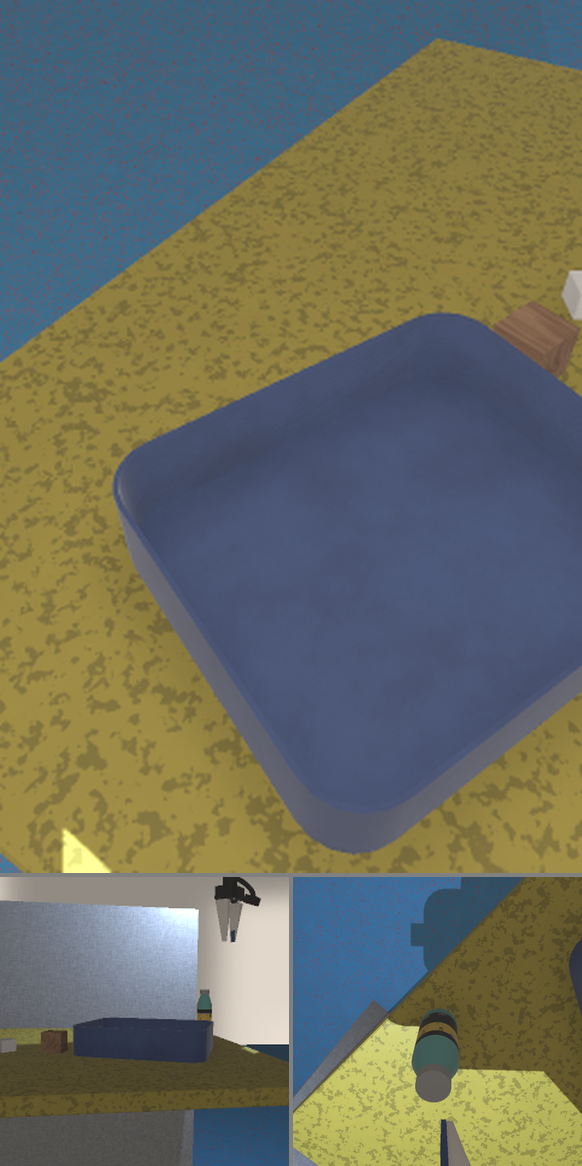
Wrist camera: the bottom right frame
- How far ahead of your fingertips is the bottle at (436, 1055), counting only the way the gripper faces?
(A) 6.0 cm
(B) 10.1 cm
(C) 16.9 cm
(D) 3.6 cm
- C
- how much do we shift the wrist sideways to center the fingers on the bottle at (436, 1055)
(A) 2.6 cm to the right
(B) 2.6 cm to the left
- A
